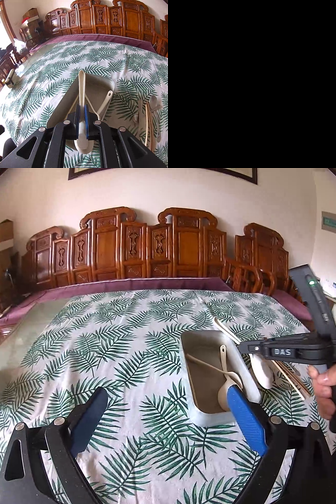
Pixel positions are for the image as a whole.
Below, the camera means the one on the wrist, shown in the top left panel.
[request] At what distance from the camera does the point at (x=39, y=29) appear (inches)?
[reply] I'd say 47.3 in.
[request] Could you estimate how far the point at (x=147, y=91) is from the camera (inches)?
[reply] 9.0 in from the camera.
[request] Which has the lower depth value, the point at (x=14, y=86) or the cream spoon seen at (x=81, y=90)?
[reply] The cream spoon seen at (x=81, y=90) is closer.
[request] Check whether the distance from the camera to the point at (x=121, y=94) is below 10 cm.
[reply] nope
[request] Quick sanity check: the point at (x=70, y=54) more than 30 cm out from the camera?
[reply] yep
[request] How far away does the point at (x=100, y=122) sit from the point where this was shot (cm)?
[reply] I'd estimate 7.8 cm.
